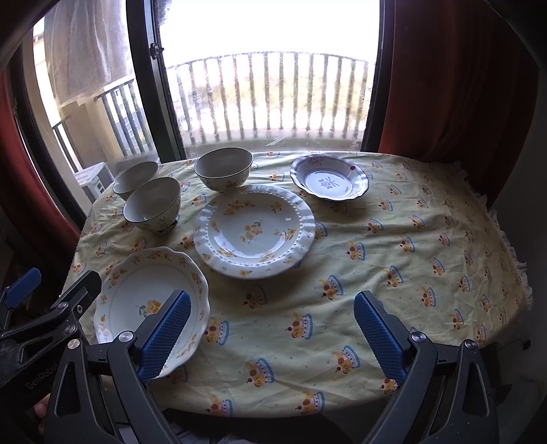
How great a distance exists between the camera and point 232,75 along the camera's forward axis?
1.761 feet

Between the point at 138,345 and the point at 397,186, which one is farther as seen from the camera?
the point at 397,186

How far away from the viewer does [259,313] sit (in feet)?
0.933

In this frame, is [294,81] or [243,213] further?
[294,81]

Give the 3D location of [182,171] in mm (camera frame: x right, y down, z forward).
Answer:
(-240, -170, 514)

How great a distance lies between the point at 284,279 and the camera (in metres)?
0.318

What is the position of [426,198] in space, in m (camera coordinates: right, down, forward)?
(0.403, -0.092, 0.435)

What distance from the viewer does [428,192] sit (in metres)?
0.452

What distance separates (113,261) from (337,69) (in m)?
0.835

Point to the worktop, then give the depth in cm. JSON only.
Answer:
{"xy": [427, 246], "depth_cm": 34.6}

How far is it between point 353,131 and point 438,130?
341 millimetres

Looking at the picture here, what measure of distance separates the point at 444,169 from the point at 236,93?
0.767 metres

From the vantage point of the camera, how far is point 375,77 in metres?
0.505

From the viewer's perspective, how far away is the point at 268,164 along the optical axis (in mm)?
521

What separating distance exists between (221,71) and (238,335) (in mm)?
726

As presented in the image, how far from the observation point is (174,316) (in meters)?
0.091

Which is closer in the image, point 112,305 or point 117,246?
point 112,305

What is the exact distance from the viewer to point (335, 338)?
10.08 inches
